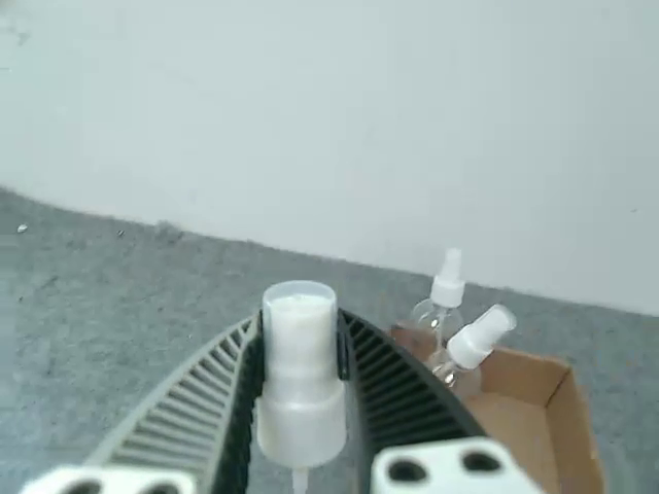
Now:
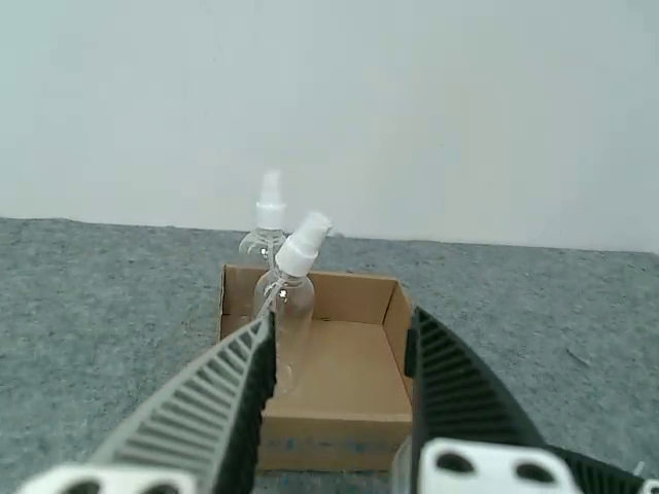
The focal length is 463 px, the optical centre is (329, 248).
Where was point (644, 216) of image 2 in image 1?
out of view
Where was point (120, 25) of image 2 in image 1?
[330, 86]
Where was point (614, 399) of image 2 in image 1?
out of view
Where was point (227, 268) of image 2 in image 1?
[396, 327]
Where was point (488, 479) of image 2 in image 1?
on the gripper
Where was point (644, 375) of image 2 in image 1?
out of view
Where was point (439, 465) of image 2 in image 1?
on the gripper
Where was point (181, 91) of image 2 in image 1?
[373, 144]
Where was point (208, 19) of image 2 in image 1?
[409, 81]
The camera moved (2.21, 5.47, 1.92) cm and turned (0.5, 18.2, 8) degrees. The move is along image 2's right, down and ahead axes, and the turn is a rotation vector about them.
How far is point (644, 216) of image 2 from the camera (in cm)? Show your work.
Match in image 1: out of view, so can't triangulate
Depth by eye ~ 71.6 cm
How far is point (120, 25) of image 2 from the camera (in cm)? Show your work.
Match in image 1: (330, 86)
Lens distortion: small
Without the rotation = (330, 86) rotated by (-0.5, -18.2, -8) degrees = (154, 93)
Disparity in y = 93 - 25 = 68 px
Pixels from centre = 93 - 248 = -155 px
Depth = (focal length * move down - pixels from centre * move ahead) / disparity = (463 * 5.47 - (-155) * 1.92) / 68 = (2532.61 - (-297.6)) / 68 = 2830.21 / 68 = 41.6 cm
